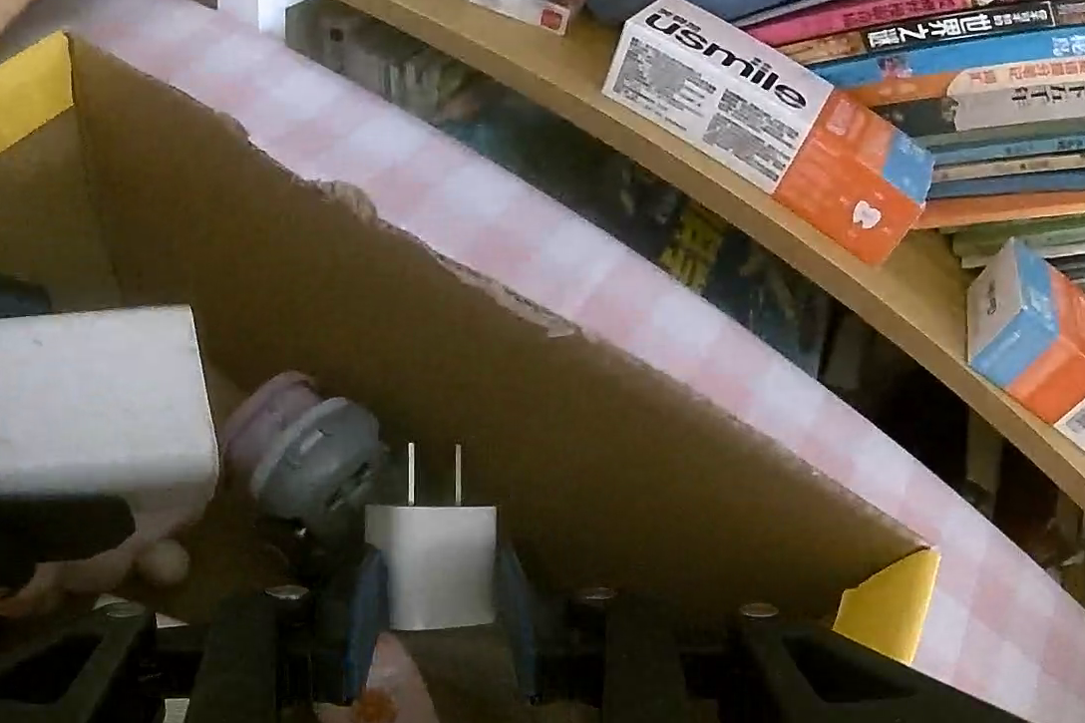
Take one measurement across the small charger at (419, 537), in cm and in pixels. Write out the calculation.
Physical size ≈ 2.5 cm
Edges: (366, 537), (496, 537)
Apparent size = 496 − 366 = 130 px
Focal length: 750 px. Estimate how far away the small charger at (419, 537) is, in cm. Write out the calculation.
Depth = focal length × physical size / apparent size = 750 × 2.5 / 130 = 14.4 cm
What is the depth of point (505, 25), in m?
0.326
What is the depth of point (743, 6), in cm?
28.6
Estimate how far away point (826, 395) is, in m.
0.281
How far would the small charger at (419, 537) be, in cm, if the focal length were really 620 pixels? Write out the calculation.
Depth = focal length × physical size / apparent size = 620 × 2.5 / 130 = 11.9 cm
